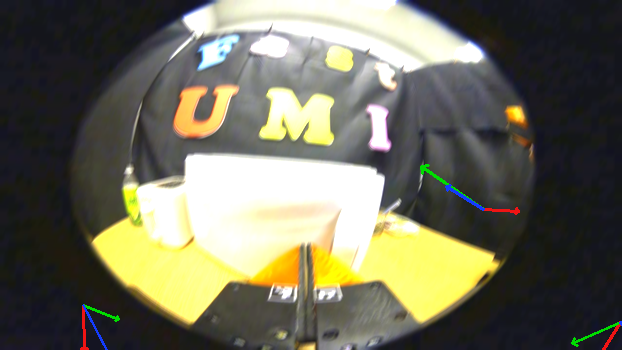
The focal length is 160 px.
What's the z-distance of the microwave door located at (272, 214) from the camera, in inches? ~6.8 in
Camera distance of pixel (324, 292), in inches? ~2.5 in
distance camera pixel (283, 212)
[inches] ~6.6 in
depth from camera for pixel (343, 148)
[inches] ~30.4 in
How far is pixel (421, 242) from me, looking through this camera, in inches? ~15.6 in
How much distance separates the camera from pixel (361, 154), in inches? ~31.2 in
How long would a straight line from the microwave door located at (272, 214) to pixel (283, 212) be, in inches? ~0.6 in
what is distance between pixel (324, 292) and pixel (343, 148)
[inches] ~30.1 in
